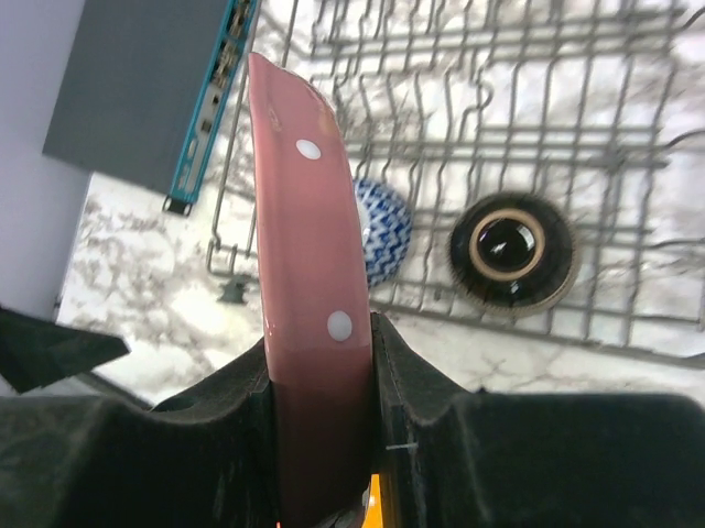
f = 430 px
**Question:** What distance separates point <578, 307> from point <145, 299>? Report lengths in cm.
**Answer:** 52.8 cm

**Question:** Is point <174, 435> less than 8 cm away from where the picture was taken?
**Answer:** Yes

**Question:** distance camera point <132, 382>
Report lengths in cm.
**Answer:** 58.4 cm

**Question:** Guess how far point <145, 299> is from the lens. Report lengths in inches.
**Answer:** 23.2 in

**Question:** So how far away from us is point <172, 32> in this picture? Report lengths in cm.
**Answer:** 55.1 cm

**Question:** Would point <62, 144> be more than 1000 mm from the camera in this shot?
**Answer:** No

